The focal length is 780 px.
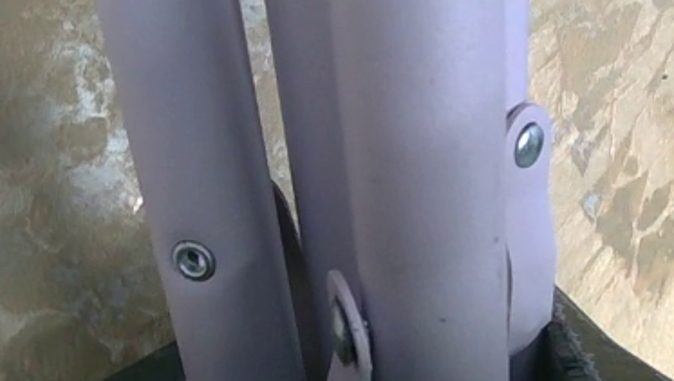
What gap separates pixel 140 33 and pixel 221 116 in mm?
11

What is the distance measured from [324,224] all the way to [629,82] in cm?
16.6

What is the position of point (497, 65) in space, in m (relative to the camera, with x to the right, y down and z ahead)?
(0.015, -0.011, 0.069)

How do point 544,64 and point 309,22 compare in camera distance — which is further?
point 544,64

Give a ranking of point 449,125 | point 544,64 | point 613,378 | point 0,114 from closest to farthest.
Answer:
point 449,125, point 613,378, point 0,114, point 544,64

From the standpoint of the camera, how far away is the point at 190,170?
3.13 inches

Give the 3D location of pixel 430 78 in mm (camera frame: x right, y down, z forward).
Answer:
(8, -10, 67)

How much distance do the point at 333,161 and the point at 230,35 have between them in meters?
0.016

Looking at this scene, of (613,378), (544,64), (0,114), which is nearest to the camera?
(613,378)

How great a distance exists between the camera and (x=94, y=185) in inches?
5.28

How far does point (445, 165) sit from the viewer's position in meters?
0.070

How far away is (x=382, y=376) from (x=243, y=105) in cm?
3.1

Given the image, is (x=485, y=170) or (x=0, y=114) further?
(x=0, y=114)

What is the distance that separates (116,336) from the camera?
0.139m

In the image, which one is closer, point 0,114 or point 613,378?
point 613,378

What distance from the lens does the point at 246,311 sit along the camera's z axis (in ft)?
0.280

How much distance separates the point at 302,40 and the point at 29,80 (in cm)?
7.0

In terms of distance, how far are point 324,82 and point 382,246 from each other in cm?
1.6

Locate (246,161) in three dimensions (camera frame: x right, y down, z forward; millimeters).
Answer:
(-9, -3, 81)

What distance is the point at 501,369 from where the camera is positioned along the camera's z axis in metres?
0.081

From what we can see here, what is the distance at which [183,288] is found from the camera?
3.31 inches

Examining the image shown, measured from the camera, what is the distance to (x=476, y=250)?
74mm

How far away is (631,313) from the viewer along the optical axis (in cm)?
22.9
